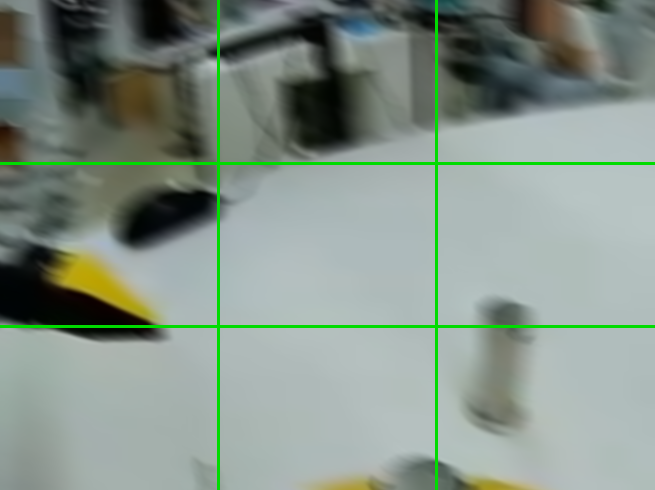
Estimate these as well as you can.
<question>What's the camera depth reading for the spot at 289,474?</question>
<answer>7.4 inches.</answer>
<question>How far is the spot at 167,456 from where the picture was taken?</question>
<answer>It's roughly 8.2 inches from the lens.</answer>
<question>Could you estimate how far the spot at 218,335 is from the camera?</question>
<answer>It's about 11.3 inches away.</answer>
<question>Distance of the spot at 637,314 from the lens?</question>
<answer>I'd say 9.1 inches.</answer>
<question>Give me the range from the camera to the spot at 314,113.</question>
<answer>It's about 92.4 inches away.</answer>
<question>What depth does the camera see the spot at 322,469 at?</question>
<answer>Approximately 7.4 inches.</answer>
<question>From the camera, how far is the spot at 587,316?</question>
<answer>Looks like 9.5 inches.</answer>
